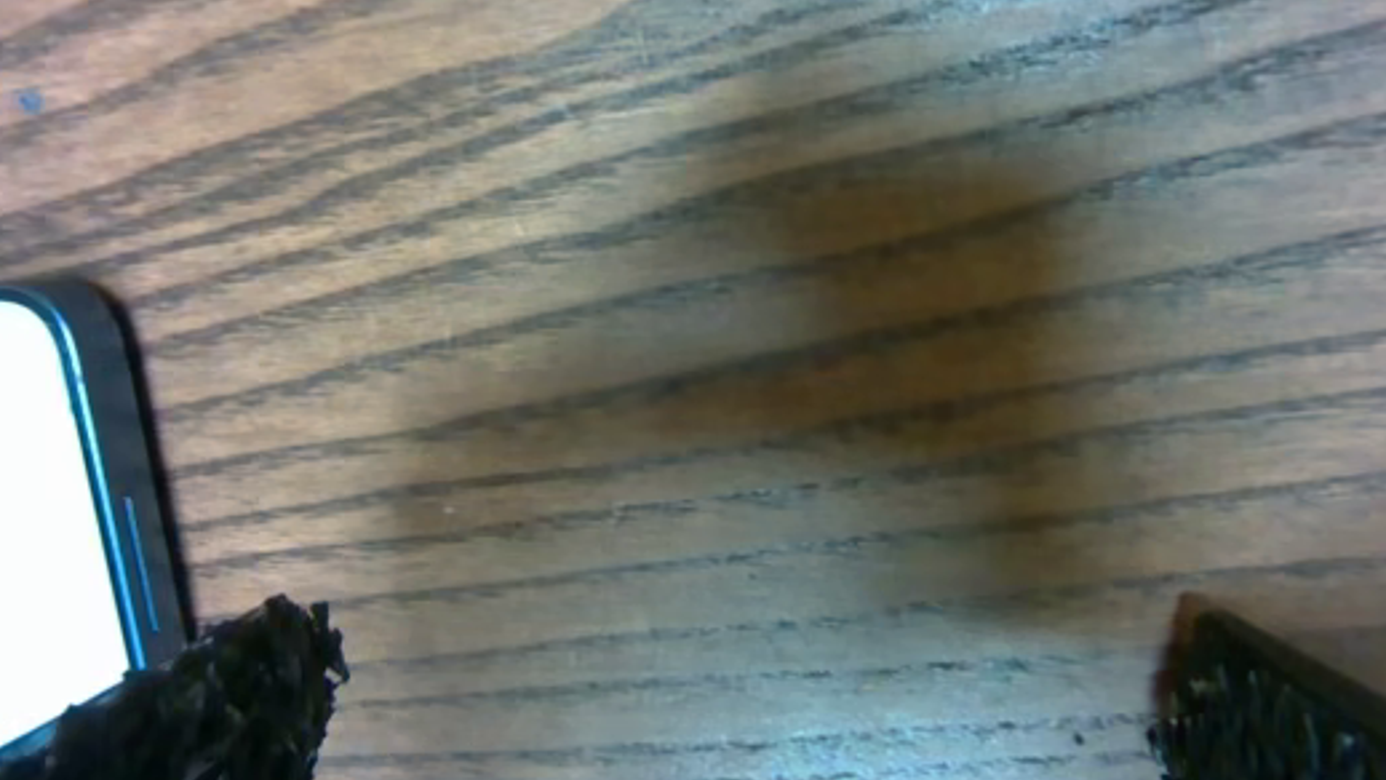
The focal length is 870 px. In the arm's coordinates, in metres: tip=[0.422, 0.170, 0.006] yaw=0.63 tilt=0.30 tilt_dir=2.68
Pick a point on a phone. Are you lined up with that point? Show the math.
Phone: pixel (38, 490)
Spot straight below the gripper: (775, 606)
Gap right in the picture: about -0.094 m
Gap up in the picture: about 0.013 m
Picture right, in the arm's axes = (cos(yaw), sin(yaw)) = (cos(0.63), sin(0.63)) = (0.808, 0.589)
Picture up, in the arm's axes = (-sin(yaw), cos(yaw)) = (-0.589, 0.808)
Move = gap right * picture right + gap up * picture up = -0.094 * (0.808, 0.589) + 0.013 * (-0.589, 0.808) = (-0.084, -0.045) m
Goal = tip + move = (0.422, 0.170) + (-0.084, -0.045) = (0.338, 0.125) m
Distance to move = sqrt((-0.084)^2 + (-0.045)^2) = 0.095 m
Lined up (within 0.02 m)? 0.095 >= 0.02, so no
